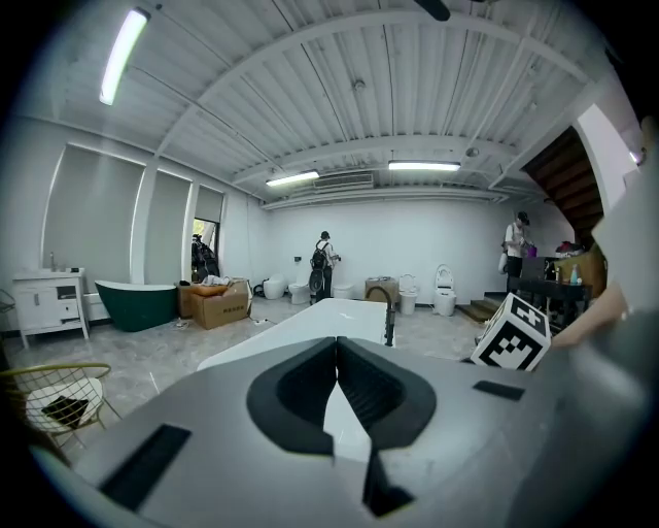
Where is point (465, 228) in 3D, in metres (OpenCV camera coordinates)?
(2.925, -0.737, 2.753)

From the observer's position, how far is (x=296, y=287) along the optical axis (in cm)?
326.4

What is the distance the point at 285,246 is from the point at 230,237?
1.419 m

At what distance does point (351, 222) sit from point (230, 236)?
2.835 m

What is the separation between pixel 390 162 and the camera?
202.7 centimetres

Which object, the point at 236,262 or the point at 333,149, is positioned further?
the point at 236,262

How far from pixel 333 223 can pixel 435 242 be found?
2.354 m

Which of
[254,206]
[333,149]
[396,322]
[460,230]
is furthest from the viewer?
[254,206]

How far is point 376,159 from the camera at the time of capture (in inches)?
94.88

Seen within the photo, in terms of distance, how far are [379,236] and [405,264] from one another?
2.718 feet

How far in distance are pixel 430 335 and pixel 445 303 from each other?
1.041 metres

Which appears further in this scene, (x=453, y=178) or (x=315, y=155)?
(x=453, y=178)

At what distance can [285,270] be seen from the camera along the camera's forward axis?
4061 millimetres

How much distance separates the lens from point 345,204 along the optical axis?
3.601 metres

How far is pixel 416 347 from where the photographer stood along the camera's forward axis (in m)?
1.617

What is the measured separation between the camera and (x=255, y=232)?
3.818m

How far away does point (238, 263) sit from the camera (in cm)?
338.1

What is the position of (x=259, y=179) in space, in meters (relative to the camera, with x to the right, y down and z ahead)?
(-1.628, -1.856, 3.098)

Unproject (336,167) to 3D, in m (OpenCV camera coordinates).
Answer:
(0.079, -1.840, 2.759)

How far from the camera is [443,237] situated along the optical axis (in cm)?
292.0

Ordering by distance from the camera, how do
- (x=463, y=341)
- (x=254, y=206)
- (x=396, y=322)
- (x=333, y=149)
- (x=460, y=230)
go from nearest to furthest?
(x=463, y=341) < (x=333, y=149) < (x=396, y=322) < (x=460, y=230) < (x=254, y=206)

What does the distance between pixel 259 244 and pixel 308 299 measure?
1.974 m

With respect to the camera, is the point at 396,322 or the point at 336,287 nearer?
the point at 396,322
